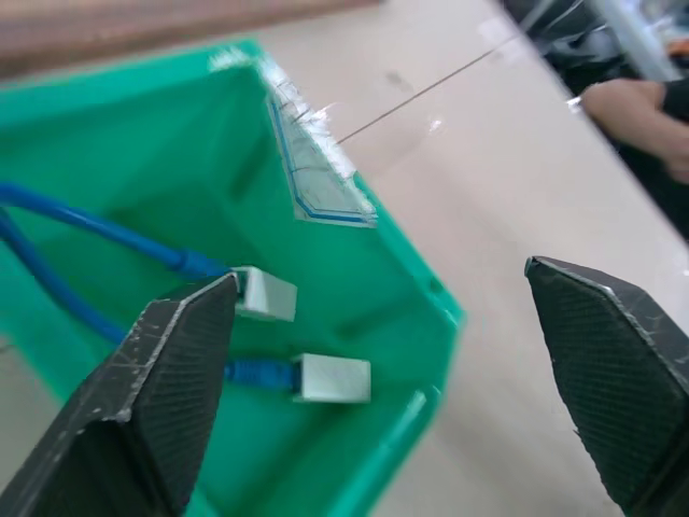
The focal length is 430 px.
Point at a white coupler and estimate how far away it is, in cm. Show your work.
Pixel: (267, 293)
Edges: (261, 318), (265, 272)
Span in pixels = sqrt((265 - 261)**2 + (318 - 272)**2) = 46 px
Physical span ~ 2.0 cm
Depth = focal length * physical span / span in pixels = 430 * 2.0 / 46 = 18.7 cm
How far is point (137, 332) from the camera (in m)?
0.07
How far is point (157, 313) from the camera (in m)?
0.07
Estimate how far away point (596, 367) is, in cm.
7.3
